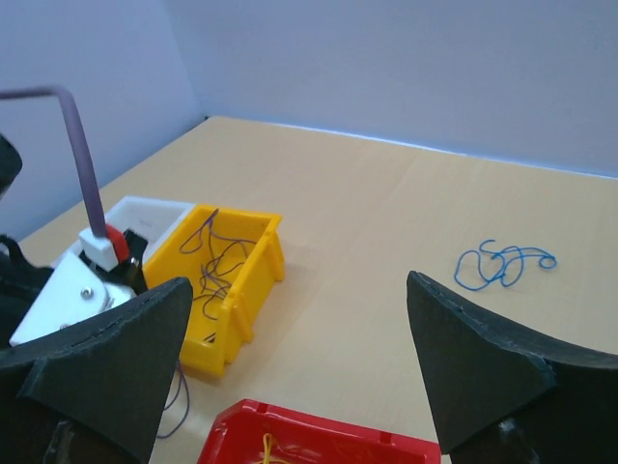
To be in line with the yellow bin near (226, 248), the fingertips should slide ten centimetres to the left.
The red tray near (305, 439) lies roughly eighteen centimetres from the fingertips.
Measured along the approach axis, the fingertips are short of the yellow bin by twenty-two centimetres.
